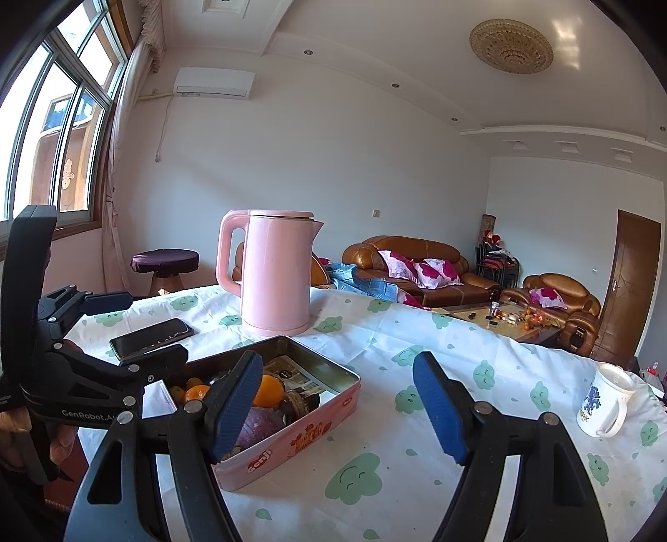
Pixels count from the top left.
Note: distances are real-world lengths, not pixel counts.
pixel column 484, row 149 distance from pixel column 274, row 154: 3.77 m
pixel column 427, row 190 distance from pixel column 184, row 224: 3.09 m
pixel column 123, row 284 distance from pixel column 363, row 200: 2.71 m
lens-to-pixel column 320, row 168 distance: 2.54 m
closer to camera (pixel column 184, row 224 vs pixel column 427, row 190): pixel column 184, row 224
